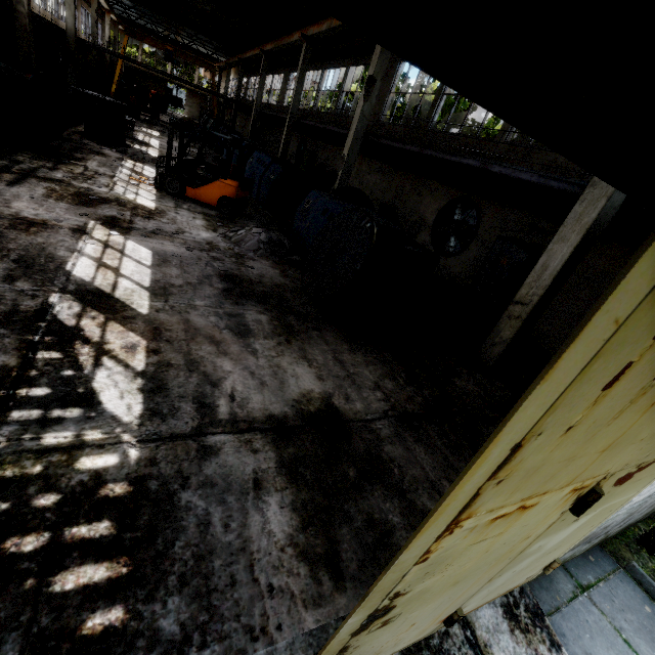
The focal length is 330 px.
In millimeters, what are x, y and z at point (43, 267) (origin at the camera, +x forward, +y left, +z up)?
(5230, 4536, 956)

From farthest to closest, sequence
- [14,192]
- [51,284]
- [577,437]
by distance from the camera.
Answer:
[14,192]
[51,284]
[577,437]

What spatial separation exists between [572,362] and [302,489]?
3.19m

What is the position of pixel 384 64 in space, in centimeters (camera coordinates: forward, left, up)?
(1209, -210, 969)

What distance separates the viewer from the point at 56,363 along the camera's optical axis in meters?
3.73

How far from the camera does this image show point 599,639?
3467 mm

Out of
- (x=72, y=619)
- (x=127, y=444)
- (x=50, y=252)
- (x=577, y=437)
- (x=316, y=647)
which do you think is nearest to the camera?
(x=577, y=437)

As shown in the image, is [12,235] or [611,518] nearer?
[611,518]

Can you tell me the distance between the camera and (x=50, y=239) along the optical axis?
238 inches

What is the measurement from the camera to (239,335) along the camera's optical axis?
5391mm

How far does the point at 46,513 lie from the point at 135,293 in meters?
3.70

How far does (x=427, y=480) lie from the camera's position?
403 cm

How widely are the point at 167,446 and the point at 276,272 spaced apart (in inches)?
220

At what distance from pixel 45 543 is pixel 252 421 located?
199 centimetres

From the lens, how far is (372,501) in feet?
11.5

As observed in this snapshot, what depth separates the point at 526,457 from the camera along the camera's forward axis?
1006 millimetres

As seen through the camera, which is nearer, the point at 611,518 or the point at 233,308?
the point at 611,518

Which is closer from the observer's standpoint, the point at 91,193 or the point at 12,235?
the point at 12,235

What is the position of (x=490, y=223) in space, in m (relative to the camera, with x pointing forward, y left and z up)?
(10.84, -5.40, 3.44)

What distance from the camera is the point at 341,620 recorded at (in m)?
2.54

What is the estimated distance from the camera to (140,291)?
5555mm

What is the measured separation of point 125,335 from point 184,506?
105 inches

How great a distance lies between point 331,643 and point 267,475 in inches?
82.0
